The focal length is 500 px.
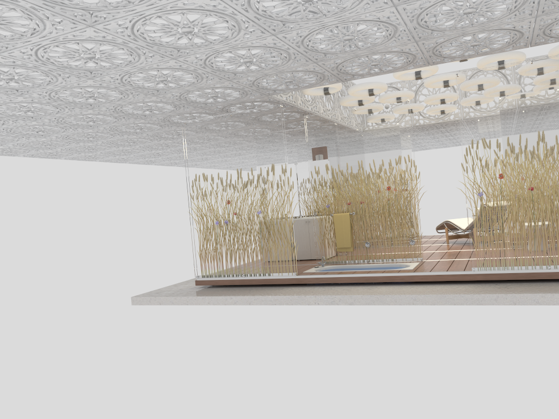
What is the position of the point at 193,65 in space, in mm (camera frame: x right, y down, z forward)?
(-997, -1675, 5839)

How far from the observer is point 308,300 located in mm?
6816

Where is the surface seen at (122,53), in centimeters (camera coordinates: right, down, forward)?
(-164, -163, 526)

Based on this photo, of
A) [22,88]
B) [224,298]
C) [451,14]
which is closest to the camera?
[451,14]

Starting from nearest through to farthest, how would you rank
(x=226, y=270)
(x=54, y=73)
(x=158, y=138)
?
(x=54, y=73) → (x=226, y=270) → (x=158, y=138)

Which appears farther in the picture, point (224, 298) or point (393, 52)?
point (224, 298)

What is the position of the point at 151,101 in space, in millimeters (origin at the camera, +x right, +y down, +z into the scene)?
(-1894, -1607, 7485)

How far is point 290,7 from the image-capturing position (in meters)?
4.40

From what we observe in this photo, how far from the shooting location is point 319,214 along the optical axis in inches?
344

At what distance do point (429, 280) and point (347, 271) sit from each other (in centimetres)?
128

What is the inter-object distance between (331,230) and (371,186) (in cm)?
102

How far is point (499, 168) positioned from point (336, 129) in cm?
293

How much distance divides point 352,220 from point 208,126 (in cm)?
284

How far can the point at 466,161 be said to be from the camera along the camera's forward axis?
6568 millimetres

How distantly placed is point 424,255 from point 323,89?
342 centimetres

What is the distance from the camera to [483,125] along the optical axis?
21.2ft

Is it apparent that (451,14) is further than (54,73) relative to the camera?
No

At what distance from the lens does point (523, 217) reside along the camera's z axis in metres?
6.33

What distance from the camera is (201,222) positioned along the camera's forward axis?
8251mm

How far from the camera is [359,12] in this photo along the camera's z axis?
15.3 ft

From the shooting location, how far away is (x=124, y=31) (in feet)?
15.2

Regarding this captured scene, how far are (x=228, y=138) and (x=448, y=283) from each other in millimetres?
3925

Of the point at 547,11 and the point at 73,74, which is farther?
the point at 73,74
